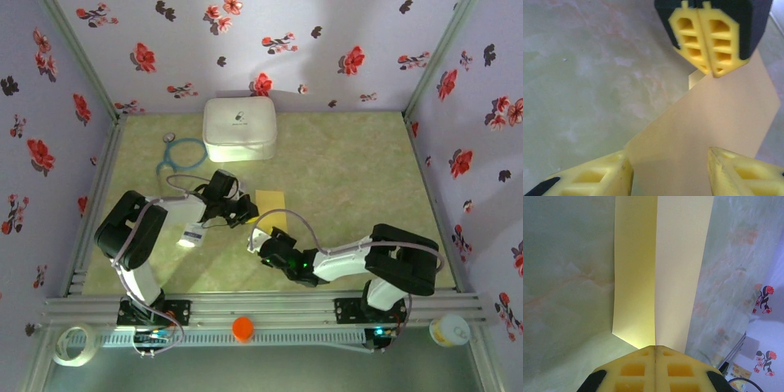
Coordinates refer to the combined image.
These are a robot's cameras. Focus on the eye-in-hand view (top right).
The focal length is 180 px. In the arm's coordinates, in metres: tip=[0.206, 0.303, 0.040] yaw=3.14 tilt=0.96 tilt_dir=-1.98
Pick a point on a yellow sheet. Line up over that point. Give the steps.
Yellow sheet: at (720, 115)
Where the gripper would land: (664, 157)
Offset right in the image ≈ 0.054 m
Offset up in the image ≈ 0.031 m
Image right, in the arm's axes = (cos(yaw), sin(yaw)) = (cos(3.14), sin(3.14)) = (-1.000, 0.002)
Image up, in the arm's axes = (-sin(yaw), cos(yaw)) = (-0.002, -1.000)
Move = offset right × image right + offset up × image up = 0.054 × (-1.000, 0.002) + 0.031 × (-0.002, -1.000) = (-0.054, -0.031) m
New position = tip + move = (0.206, 0.303) + (-0.054, -0.031) = (0.152, 0.272) m
Distance to move = √((-0.054)² + (-0.031)²) = 0.062 m
Lined up to begin with (within 0.02 m)? 0.062 ≥ 0.02, so no
